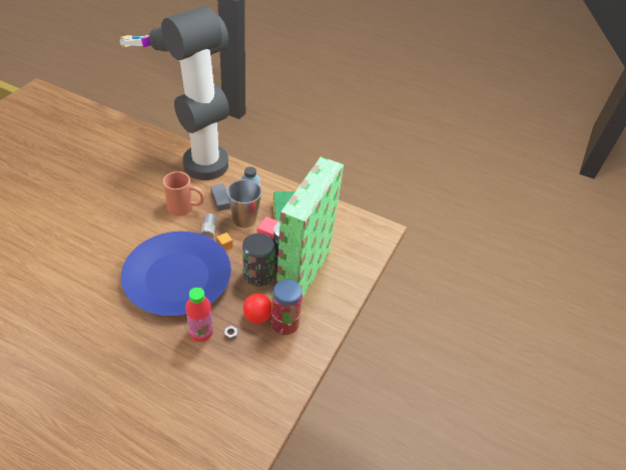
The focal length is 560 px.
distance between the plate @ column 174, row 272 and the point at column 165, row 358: 0.23 meters.
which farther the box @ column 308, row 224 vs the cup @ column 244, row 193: The cup.
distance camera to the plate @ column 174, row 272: 1.31 meters.
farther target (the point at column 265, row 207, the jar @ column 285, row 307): The point at column 265, row 207.
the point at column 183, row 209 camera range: 1.43 meters.
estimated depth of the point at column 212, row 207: 1.48 meters.
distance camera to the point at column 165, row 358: 1.16 meters.
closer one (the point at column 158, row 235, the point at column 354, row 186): The point at column 158, row 235.
